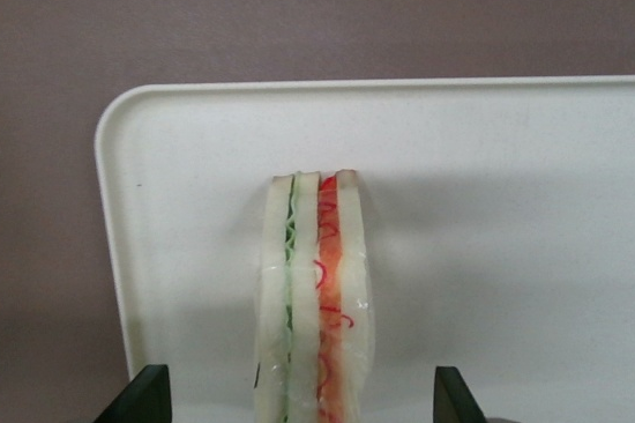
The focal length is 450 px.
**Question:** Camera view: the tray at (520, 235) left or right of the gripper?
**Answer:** right

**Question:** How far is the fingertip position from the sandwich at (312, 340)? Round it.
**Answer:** 3 cm

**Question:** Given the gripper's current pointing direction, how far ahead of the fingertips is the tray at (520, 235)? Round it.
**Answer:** 11 cm

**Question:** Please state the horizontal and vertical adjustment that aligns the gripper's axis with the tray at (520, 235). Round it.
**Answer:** right 12 cm, up 3 cm

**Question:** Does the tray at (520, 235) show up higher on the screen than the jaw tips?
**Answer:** yes

